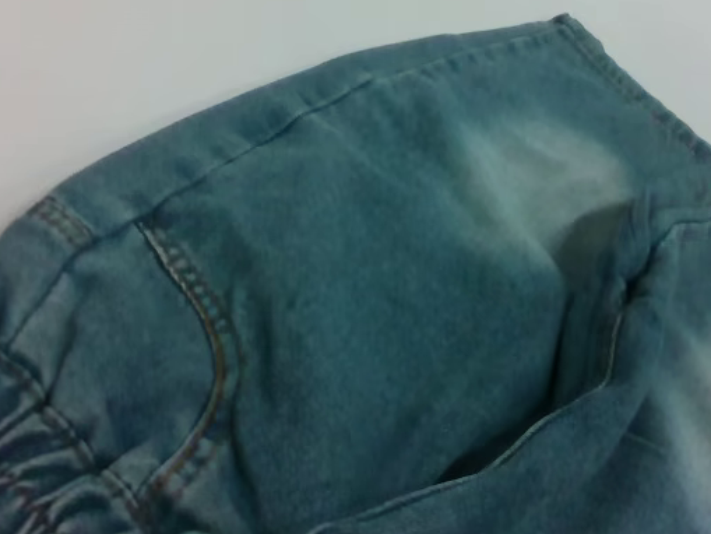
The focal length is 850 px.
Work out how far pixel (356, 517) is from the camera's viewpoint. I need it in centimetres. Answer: 27.2
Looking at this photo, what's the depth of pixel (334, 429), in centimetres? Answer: 28.8
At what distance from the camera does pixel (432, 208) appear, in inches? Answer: 15.2
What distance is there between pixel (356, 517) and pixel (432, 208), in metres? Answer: 0.159
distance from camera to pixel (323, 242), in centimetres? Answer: 34.1
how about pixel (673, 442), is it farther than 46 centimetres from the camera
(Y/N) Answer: N.
